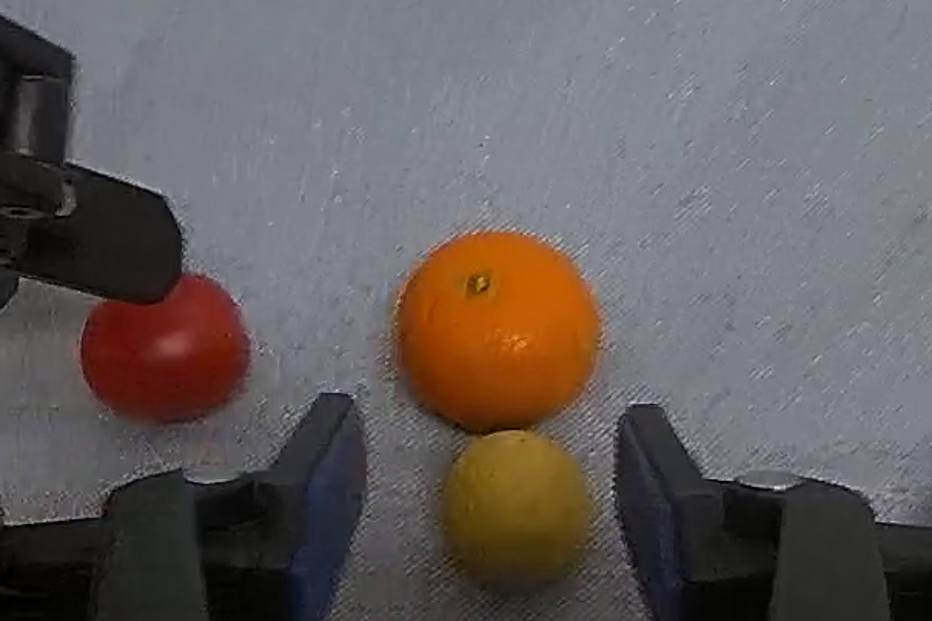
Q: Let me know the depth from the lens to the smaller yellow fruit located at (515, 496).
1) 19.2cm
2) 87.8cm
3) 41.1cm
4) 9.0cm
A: 1
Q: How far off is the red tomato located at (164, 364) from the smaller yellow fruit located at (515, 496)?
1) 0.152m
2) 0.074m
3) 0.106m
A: 2
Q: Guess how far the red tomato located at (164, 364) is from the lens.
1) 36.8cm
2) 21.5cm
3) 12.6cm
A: 2
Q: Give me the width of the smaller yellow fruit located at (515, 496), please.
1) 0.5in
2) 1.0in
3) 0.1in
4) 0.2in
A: 2
